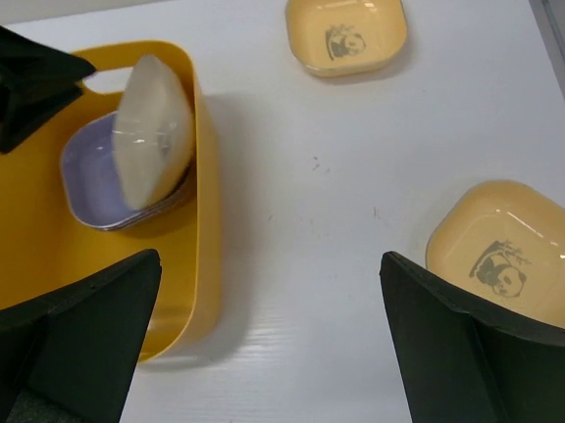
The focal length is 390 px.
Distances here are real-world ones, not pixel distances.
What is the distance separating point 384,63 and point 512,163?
0.187 meters

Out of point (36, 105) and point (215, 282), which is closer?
point (36, 105)

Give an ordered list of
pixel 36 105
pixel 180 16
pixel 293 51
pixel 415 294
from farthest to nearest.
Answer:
pixel 180 16 > pixel 293 51 > pixel 36 105 > pixel 415 294

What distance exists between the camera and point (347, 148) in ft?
1.484

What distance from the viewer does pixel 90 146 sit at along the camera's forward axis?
45.6 centimetres

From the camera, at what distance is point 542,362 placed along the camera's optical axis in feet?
0.184

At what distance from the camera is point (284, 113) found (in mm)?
478

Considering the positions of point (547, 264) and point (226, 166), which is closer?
point (547, 264)

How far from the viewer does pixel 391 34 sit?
0.480m

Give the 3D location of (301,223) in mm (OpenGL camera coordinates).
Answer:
(21, -14, -429)

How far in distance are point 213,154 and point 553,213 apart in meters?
0.350

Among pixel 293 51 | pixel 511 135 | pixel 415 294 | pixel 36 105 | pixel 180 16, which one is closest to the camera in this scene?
pixel 415 294

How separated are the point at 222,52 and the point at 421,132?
28.3cm

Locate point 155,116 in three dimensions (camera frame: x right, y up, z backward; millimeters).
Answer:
(-123, 93, -372)

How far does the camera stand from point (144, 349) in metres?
0.397

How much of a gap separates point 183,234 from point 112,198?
9.5 centimetres

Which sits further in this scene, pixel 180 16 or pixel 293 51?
pixel 180 16

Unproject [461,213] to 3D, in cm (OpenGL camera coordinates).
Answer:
(18.3, -0.2, -39.2)

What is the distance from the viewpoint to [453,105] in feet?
1.494

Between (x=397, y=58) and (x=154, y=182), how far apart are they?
337mm

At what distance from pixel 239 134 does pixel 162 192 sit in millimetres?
135

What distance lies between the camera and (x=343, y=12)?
512 millimetres

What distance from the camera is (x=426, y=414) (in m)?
0.102
